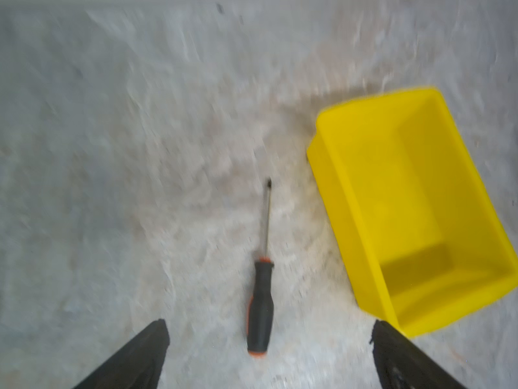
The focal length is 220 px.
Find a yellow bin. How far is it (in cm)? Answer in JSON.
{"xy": [432, 262], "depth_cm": 30.7}
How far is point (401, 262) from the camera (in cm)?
29.9
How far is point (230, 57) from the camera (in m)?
0.319
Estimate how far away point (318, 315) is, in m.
0.269
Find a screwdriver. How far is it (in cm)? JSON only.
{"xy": [261, 303], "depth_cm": 23.7}
